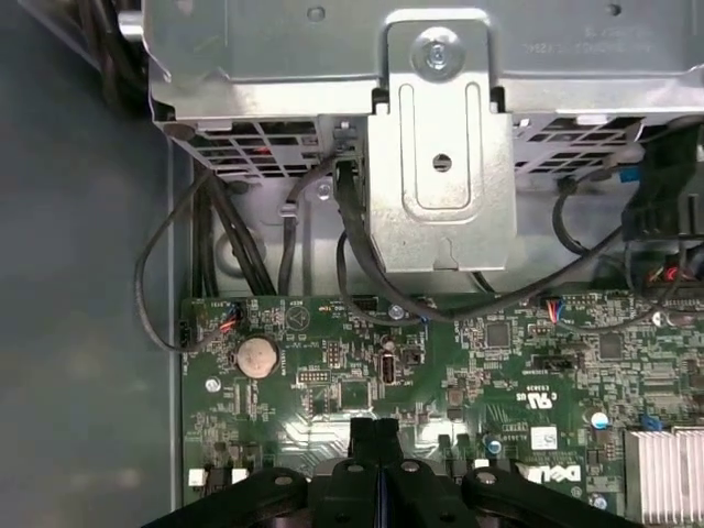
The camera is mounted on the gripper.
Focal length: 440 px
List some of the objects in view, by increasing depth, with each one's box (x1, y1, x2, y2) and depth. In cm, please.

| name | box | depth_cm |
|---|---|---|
| silver metal bracket | [367, 9, 516, 273] | 14.3 |
| black cable | [337, 170, 622, 322] | 15.5 |
| silver heat sink | [625, 429, 704, 525] | 21.2 |
| black cable | [552, 165, 637, 255] | 21.5 |
| black cable | [557, 242, 686, 336] | 21.8 |
| green circuit board | [182, 292, 704, 515] | 22.2 |
| black cable | [336, 232, 421, 327] | 22.3 |
| black cable | [472, 272, 496, 294] | 22.8 |
| black cable | [208, 176, 271, 296] | 23.0 |
| black cable | [190, 188, 206, 298] | 23.6 |
| black cable | [277, 156, 336, 296] | 23.7 |
| silver metal bracket | [279, 204, 298, 219] | 23.7 |

